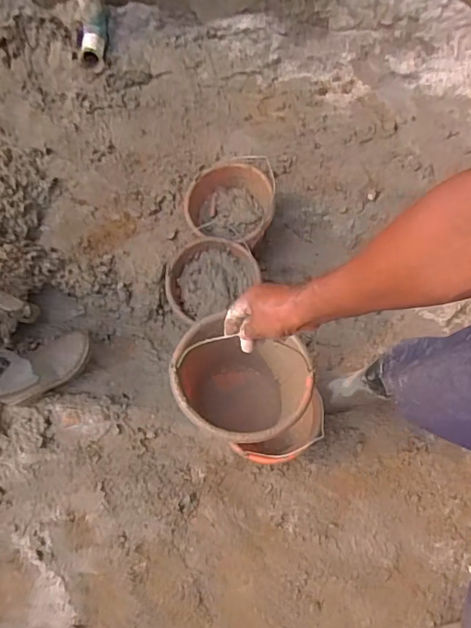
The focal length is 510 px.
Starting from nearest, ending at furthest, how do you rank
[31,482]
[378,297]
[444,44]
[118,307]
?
1. [378,297]
2. [31,482]
3. [118,307]
4. [444,44]

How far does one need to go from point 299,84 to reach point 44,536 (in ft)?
5.213

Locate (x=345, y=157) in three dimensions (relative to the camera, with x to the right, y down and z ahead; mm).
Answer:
(363, -474, 1713)

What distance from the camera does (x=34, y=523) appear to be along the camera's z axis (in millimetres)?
1310

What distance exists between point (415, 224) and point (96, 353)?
1.215 metres

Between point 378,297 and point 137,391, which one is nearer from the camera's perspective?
point 378,297

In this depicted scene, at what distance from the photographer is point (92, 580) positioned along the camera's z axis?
1.236 metres

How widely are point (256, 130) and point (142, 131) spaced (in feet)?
1.219

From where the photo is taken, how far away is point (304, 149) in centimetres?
174.2

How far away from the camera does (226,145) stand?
1756mm

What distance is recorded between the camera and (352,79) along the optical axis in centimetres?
179.0

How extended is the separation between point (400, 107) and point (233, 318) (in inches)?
52.43

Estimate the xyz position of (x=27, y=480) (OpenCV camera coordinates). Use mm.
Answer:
(-552, 459, 1357)

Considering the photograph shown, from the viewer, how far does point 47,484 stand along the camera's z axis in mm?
1347

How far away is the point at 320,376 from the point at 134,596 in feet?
2.425

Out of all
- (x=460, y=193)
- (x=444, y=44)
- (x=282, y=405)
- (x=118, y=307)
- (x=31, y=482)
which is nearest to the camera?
(x=460, y=193)

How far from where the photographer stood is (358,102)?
70.10 inches

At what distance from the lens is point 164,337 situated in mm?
1523

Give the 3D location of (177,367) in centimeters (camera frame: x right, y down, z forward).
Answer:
(-9.5, 10.1, 87.7)

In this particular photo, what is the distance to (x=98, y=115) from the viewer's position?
1.857 metres

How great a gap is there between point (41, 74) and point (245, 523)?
1.597 metres

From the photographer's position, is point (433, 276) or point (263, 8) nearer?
point (433, 276)
